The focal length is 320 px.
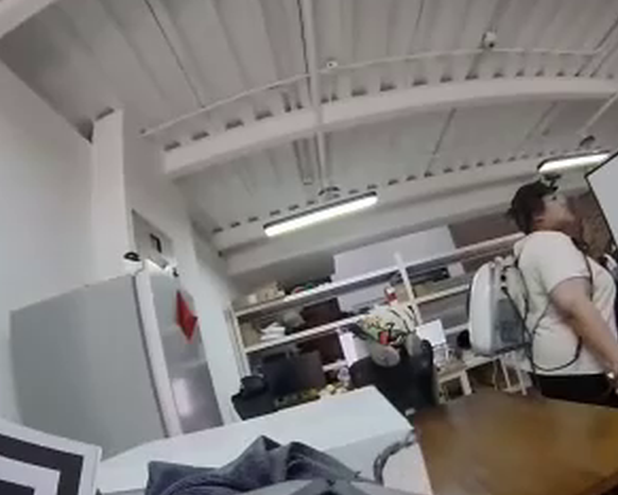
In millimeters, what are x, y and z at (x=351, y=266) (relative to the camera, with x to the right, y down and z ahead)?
(577, 253, 4334)

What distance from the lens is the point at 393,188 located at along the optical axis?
4028mm

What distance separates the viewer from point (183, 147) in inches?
97.58

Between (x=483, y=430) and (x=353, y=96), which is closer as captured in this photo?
(x=483, y=430)

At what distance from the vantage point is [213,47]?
1.82m

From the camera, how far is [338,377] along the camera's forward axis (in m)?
3.21

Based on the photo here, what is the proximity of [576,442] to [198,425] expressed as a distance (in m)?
1.08

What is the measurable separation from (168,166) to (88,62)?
97.2 centimetres

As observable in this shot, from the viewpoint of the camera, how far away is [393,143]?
3228 mm

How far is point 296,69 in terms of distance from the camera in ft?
7.03

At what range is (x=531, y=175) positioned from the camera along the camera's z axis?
4.06m

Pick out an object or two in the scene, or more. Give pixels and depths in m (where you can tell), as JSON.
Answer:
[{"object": "microwave", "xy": [285, 430]}, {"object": "cloth", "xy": [253, 466], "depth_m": 0.163}]

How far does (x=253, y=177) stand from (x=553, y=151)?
4.17m

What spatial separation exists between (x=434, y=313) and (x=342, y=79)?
3031 millimetres

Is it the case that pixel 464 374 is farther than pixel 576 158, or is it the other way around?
pixel 576 158

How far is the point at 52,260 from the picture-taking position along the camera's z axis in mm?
1250

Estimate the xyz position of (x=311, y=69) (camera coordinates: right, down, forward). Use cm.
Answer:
(0.2, -105.4, 183.6)
